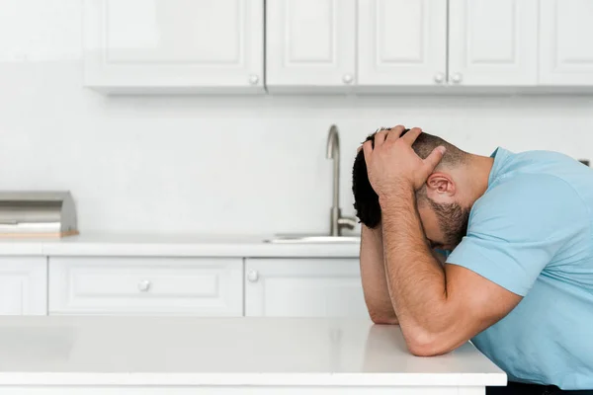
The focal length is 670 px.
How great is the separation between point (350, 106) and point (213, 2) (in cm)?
78

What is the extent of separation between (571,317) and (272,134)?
79.9 inches

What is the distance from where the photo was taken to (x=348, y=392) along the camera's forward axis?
972mm

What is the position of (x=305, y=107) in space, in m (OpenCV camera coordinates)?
(0.04, -0.42, 3.10)

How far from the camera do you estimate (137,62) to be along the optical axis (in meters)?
2.75

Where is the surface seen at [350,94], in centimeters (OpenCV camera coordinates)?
(25, -47, 308)

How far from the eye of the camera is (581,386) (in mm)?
1245

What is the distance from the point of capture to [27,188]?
3.12 meters

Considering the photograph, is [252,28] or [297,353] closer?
[297,353]

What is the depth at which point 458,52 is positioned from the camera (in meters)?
2.72

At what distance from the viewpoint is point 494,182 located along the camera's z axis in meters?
1.37

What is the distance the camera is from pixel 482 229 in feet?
3.97

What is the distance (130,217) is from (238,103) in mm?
731

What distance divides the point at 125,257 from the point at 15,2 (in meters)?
1.43

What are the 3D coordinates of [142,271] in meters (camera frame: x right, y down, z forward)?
(-0.57, 0.27, 2.51)

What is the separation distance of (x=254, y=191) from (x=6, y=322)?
73.2 inches

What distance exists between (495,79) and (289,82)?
2.75 feet

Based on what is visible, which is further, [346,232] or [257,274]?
[346,232]

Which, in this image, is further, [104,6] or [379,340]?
[104,6]

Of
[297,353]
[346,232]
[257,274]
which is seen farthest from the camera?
[346,232]

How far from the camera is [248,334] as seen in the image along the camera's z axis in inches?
47.8

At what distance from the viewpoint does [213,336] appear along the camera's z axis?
1.20m

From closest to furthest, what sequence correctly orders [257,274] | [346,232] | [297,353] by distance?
[297,353]
[257,274]
[346,232]
